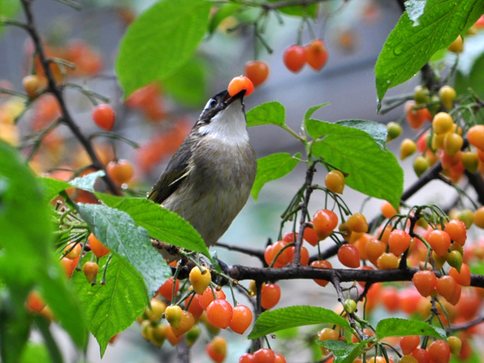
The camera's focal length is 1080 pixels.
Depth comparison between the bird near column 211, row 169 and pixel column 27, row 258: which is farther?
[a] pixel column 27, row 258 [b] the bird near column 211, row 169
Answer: [b]
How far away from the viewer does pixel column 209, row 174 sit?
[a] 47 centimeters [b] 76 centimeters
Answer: [b]
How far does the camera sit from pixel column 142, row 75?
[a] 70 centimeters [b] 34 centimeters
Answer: [a]
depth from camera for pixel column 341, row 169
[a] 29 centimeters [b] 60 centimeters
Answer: [b]
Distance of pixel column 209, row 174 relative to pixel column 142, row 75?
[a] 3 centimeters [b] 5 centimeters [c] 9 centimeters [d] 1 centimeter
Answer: [c]
